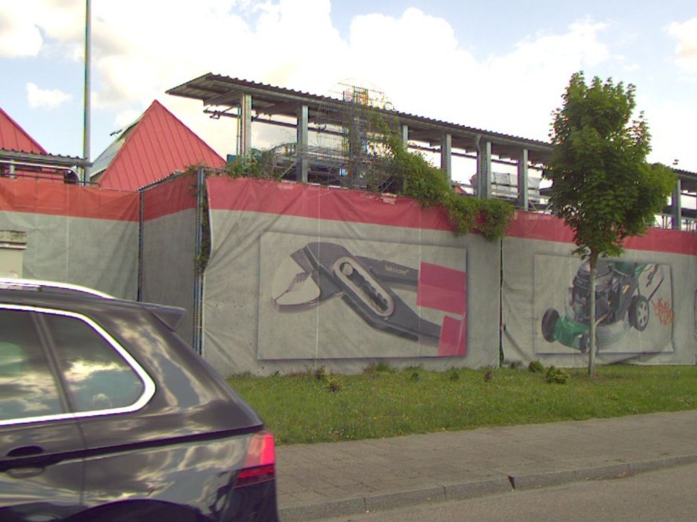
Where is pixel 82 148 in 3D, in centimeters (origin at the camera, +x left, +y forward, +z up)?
(621, 1604, 255)

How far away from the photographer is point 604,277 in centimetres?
2190

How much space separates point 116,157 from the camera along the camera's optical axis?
138 ft

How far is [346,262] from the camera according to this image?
631 inches

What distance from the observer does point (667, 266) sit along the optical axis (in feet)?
77.3

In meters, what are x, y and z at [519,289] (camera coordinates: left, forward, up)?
(-4.40, 19.61, -0.73)

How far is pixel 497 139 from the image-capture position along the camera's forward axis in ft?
72.6

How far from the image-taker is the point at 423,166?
17.4 m

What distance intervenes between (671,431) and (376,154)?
27.3ft

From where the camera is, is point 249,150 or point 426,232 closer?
point 249,150

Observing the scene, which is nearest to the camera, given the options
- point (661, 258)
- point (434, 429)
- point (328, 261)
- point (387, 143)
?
point (434, 429)

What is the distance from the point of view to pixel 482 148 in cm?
2001

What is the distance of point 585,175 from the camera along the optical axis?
17085mm

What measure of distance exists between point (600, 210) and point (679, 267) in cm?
865

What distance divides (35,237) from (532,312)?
1284cm

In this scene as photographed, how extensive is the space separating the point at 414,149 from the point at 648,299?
32.6 feet

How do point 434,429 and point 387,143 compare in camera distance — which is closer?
point 434,429

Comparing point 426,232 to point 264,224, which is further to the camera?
point 426,232

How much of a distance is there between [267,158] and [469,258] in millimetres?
6235

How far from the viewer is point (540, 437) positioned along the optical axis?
9.83 m

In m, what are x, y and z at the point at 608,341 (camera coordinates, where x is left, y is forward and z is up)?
(-7.34, 21.76, -2.27)

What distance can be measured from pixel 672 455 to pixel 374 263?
8085mm

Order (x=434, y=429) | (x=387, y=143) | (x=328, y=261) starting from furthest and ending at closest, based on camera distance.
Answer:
1. (x=387, y=143)
2. (x=328, y=261)
3. (x=434, y=429)
